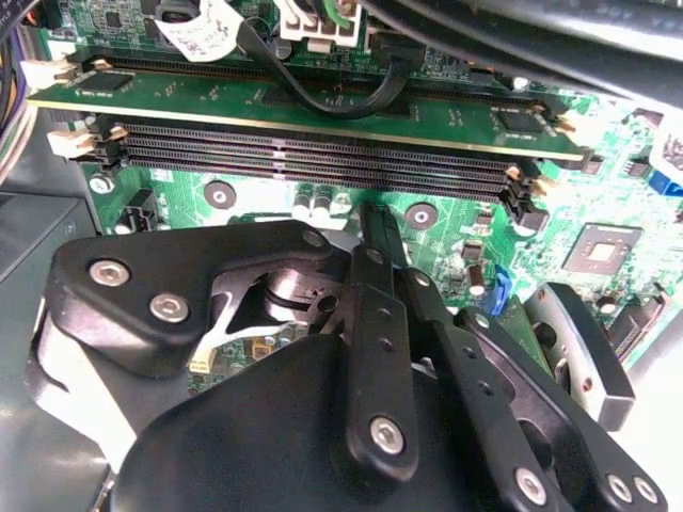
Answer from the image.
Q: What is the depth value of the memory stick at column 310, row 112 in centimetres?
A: Approx. 10.6 cm.
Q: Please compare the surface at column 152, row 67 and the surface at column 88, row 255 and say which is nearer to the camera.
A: The surface at column 88, row 255.
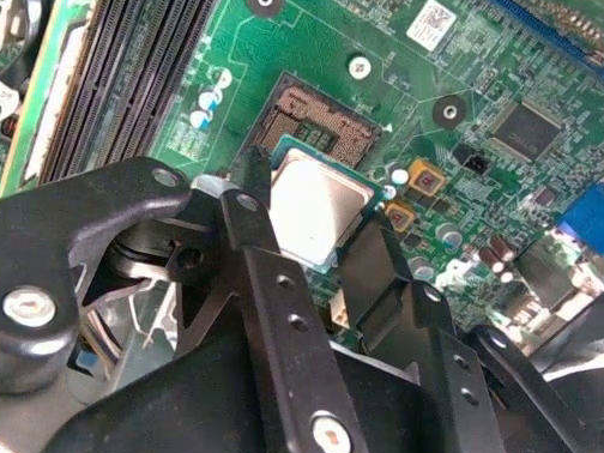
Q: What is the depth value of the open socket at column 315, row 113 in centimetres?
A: Approx. 16.9 cm.
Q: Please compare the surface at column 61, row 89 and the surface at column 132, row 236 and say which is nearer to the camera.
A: The surface at column 132, row 236.
